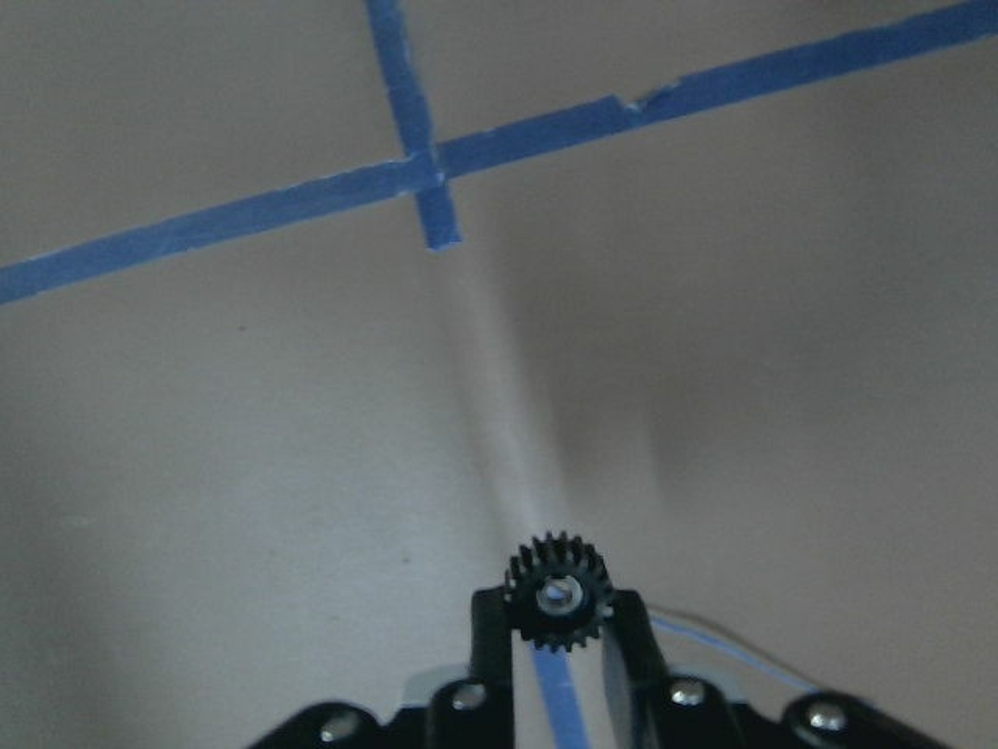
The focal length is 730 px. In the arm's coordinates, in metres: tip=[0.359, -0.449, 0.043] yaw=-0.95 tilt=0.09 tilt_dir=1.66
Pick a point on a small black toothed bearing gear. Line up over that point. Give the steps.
Small black toothed bearing gear: pixel (559, 592)
Spot straight below the gripper: (555, 635)
Error right in the picture ≈ 0.001 m
Error up in the picture ≈ 0.013 m
Picture right, in the arm's axes = (cos(yaw), sin(yaw)) = (cos(-0.95), sin(-0.95)) = (0.582, -0.813)
Picture up, in the arm's axes = (-sin(yaw), cos(yaw)) = (0.813, 0.582)
Move = error right × picture right + error up × picture up = 0.001 × (0.582, -0.813) + 0.013 × (0.813, 0.582) = (0.011, 0.007) m
New position = tip + move = (0.359, -0.449) + (0.011, 0.007) = (0.370, -0.442) m
Distance to move = √(0.011² + 0.007²) = 0.013 m
Lined up already (within 0.02 m)? 0.013 < 0.02, so yes
